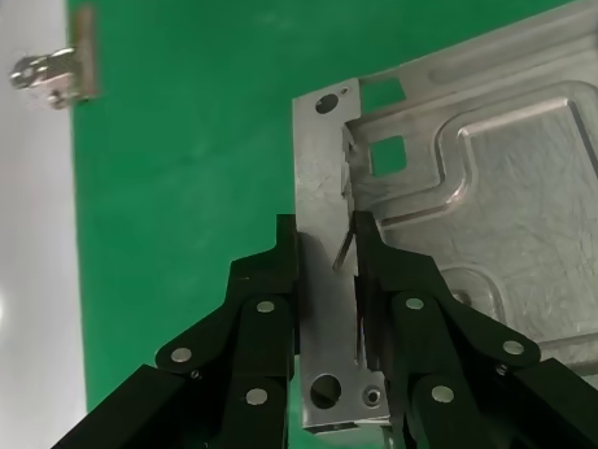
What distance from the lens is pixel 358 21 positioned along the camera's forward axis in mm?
313

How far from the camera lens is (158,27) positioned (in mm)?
382

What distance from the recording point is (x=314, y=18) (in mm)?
327

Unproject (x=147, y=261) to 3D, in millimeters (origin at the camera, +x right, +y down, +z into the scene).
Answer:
(-92, 22, 341)

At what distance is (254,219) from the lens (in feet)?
1.023

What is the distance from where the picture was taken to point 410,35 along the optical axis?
0.971 feet

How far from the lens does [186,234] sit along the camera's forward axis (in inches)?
13.06

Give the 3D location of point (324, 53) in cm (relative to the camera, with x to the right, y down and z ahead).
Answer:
(1.4, -9.6, 31.7)

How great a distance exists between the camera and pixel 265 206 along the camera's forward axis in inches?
12.21

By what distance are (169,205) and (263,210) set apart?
0.068 metres

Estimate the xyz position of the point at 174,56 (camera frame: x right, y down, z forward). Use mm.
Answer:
(-82, -111, 369)

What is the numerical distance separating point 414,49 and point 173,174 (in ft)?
0.523

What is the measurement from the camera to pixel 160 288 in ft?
1.086

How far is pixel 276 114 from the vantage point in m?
0.321
